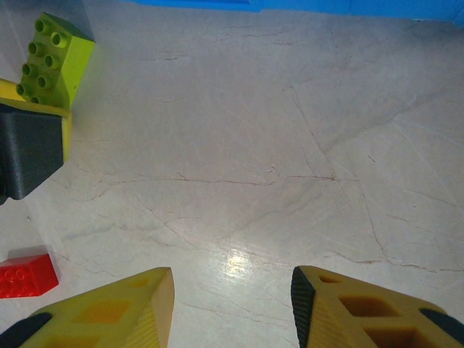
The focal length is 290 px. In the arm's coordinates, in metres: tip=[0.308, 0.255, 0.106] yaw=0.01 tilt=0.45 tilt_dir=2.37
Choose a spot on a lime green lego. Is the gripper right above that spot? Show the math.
Lime green lego: at (60, 50)
Where the gripper would land: (279, 209)
Gap right in the picture ≈ -0.145 m
Gap up in the picture ≈ 0.104 m
Picture right, in the arm's axes = (cos(yaw), sin(yaw)) = (cos(0.01), sin(0.01)) = (1.000, 0.010)
Picture up, in the arm's axes = (-sin(yaw), cos(yaw)) = (-0.010, 1.000)
Move = gap right × picture right + gap up × picture up = -0.145 × (1.000, 0.010) + 0.104 × (-0.010, 1.000) = (-0.146, 0.103) m
Goal = tip + move = (0.308, 0.255) + (-0.146, 0.103) = (0.162, 0.358) m
Distance to move = √((-0.146)² + 0.103²) = 0.179 m
Lined up (within 0.02 m)? 0.179 ≥ 0.02, so no
